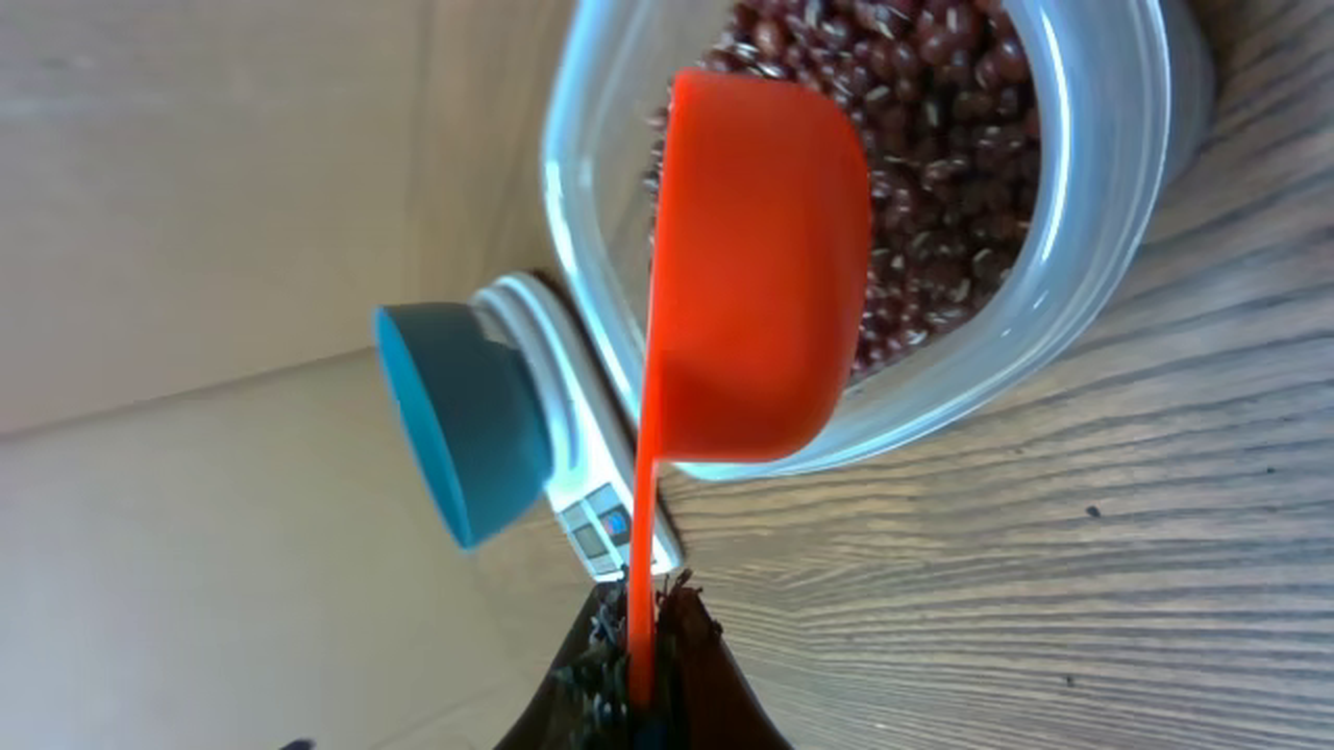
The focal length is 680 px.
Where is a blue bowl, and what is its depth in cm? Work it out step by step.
Position in the image: (461, 386)
Endpoints: (431, 303), (510, 523)
Size in the image = sqrt((510 - 431)**2 + (523 - 303)**2) = 234 px
Actual size ~ 14.1 cm
Distance from the camera = focal length * actual size / size in the image = 680 * 14.1 / 234 = 41.0 cm
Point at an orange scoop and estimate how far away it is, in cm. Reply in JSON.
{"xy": [761, 257], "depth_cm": 9.3}
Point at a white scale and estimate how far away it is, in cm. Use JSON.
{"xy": [522, 311], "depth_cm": 41.7}
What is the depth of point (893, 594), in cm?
24.6
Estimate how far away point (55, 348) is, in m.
0.751
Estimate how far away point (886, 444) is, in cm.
12.8
